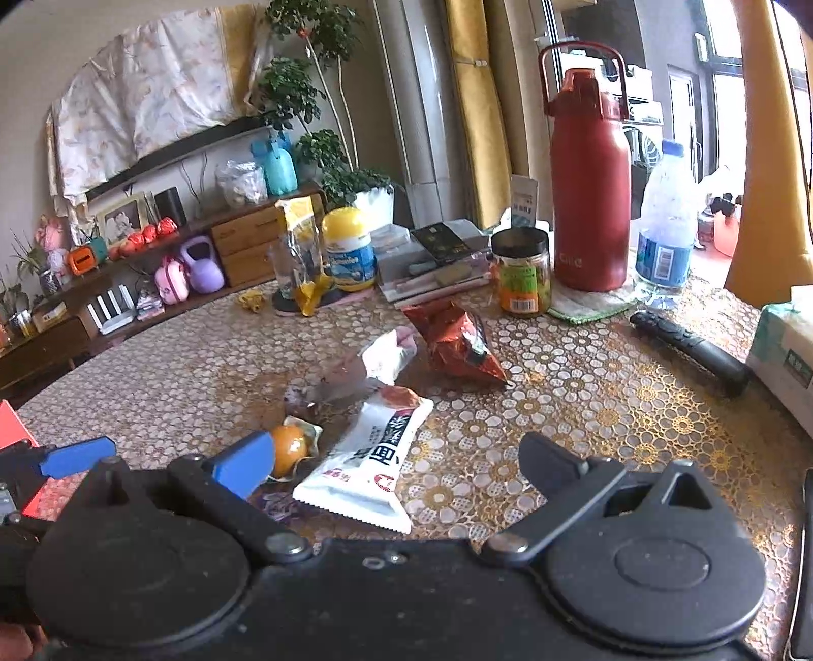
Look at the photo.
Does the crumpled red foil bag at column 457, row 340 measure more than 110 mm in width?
No.
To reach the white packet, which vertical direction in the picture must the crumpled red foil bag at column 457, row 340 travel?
Down.
